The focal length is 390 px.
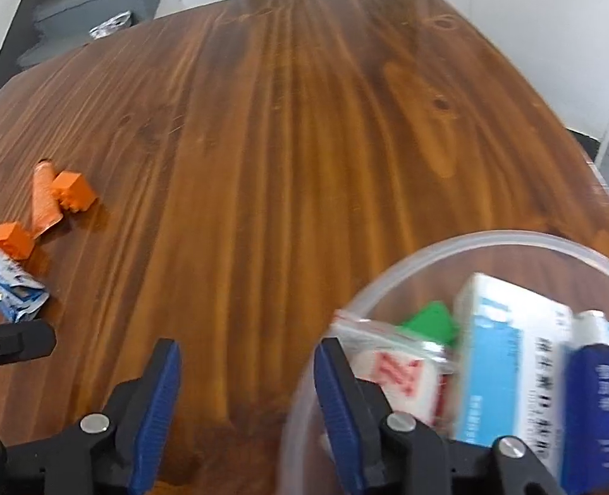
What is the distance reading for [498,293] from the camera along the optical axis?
0.175m

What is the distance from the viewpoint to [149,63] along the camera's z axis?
50.3 cm

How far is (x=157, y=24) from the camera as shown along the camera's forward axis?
636 millimetres

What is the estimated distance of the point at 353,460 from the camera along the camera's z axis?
0.076 meters

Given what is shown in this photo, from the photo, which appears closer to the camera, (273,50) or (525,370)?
(525,370)

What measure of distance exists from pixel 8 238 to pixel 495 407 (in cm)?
36.3

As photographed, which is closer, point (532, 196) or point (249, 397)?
point (249, 397)

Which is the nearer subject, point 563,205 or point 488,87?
point 563,205

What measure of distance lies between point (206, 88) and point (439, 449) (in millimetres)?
433

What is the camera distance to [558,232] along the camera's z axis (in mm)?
232

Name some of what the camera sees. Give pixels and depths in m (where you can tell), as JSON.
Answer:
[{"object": "white-blue box", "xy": [507, 362], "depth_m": 0.150}, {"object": "dark blue bottle", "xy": [596, 419]}, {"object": "green block", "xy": [431, 321], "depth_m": 0.171}]

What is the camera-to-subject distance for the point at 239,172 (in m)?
0.309

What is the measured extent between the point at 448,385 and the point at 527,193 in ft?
0.589

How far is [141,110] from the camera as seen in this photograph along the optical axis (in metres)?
0.409

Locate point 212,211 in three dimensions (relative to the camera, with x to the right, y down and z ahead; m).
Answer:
(-0.069, -0.027, 0.286)

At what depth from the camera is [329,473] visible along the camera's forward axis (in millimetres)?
148

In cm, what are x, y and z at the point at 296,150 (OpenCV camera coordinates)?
(-0.6, -8.0, 31.5)

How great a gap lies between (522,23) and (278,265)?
1.142 meters
